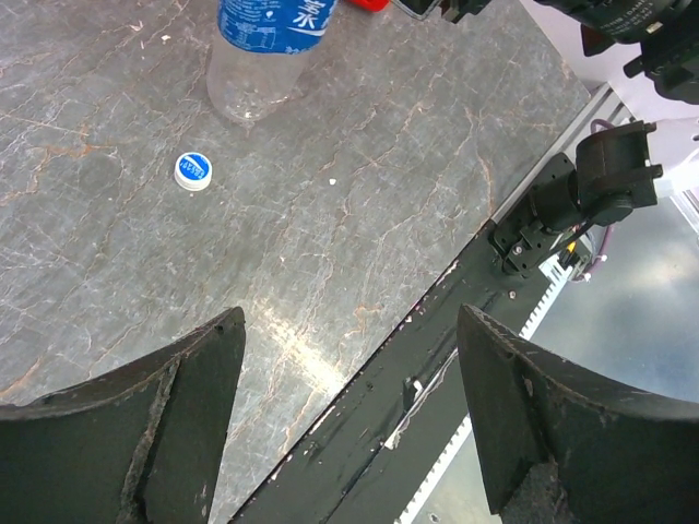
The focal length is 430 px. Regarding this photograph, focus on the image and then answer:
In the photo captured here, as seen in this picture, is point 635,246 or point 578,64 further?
point 578,64

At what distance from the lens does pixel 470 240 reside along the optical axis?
0.490 metres

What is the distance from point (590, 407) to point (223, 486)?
33.2 cm

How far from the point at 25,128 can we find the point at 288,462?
1.111ft

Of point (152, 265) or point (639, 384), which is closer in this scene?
point (152, 265)

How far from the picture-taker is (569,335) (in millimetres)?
519

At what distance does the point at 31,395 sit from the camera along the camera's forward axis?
29.5cm

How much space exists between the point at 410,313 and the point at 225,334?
1.067 feet

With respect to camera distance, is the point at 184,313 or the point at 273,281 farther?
the point at 273,281

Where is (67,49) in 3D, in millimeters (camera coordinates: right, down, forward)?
(-243, -180, 356)

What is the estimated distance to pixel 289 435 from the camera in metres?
0.360

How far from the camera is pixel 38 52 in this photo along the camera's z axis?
1.137ft

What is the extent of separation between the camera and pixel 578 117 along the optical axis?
631 mm

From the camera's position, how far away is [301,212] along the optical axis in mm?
411

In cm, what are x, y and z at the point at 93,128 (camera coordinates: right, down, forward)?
(-21.7, -11.2, 35.1)

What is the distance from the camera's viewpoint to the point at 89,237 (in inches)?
13.05

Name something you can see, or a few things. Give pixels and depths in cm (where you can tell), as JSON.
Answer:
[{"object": "whitish-blue cap", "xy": [192, 169], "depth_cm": 36.2}, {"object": "clear bottle", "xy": [260, 50]}, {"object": "table", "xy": [360, 164], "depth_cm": 45.2}]

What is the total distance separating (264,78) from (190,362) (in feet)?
0.946
